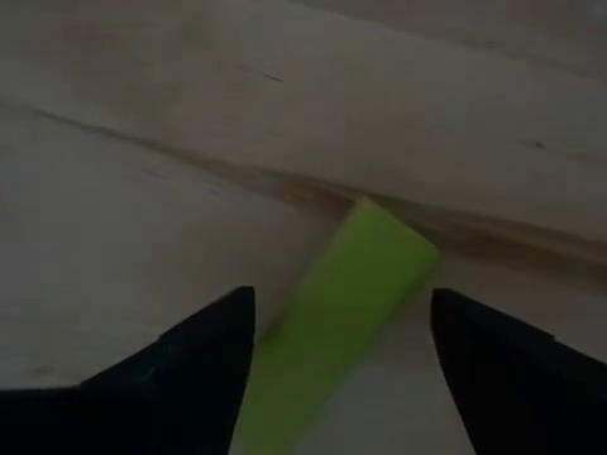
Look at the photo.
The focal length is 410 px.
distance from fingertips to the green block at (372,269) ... 1.1 cm.
